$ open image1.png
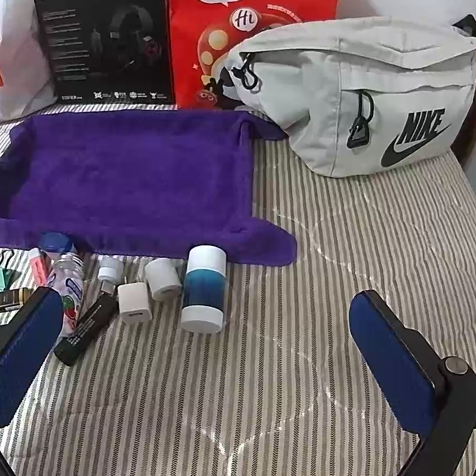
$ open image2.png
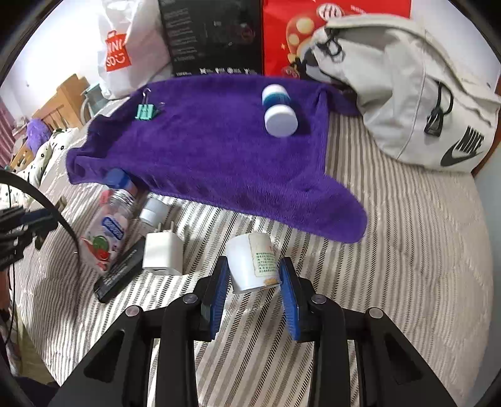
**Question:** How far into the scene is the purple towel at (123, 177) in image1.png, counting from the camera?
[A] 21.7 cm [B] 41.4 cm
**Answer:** B

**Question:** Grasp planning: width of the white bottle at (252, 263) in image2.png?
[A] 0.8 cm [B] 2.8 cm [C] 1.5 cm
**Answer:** B

